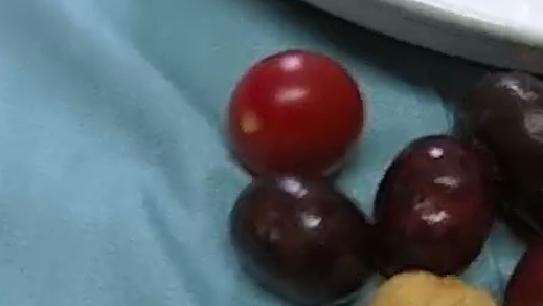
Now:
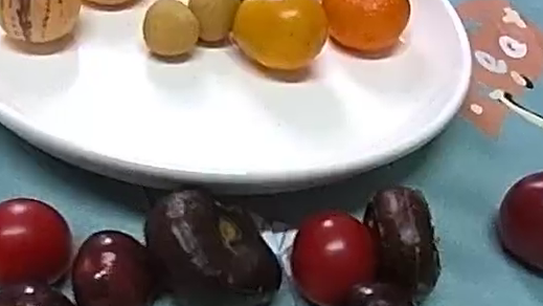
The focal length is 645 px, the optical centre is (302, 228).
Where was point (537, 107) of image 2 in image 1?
out of view
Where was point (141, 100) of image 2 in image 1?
out of view
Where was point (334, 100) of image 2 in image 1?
out of view
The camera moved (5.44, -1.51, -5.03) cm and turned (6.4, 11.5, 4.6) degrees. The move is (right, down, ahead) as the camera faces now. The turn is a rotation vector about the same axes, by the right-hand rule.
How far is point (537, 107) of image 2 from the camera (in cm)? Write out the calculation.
In image 1: out of view, so can't triangulate
Depth by eye ≈ 33.9 cm
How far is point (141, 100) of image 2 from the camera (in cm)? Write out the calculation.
In image 1: out of view, so can't triangulate
Depth by eye ≈ 26.6 cm
